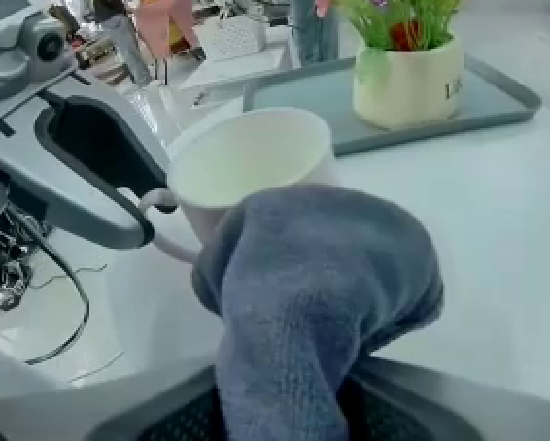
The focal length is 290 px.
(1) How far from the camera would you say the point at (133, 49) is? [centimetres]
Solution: Maybe 269.0 centimetres.
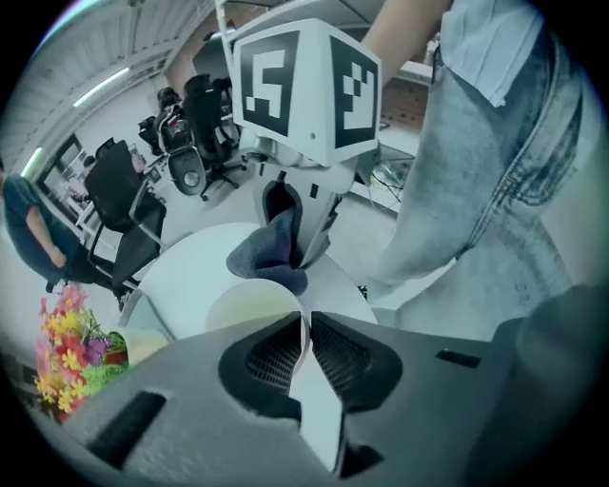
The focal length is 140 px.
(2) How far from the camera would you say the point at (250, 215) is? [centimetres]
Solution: Maybe 125.2 centimetres.
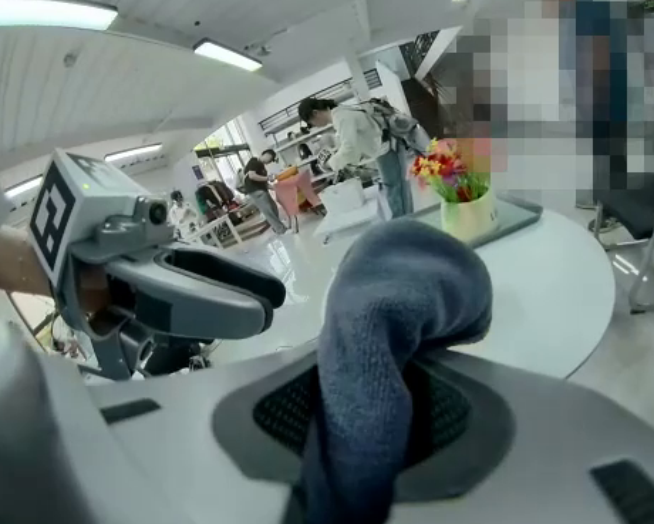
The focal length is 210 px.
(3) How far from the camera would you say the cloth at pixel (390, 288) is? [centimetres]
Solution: Maybe 7.7 centimetres.
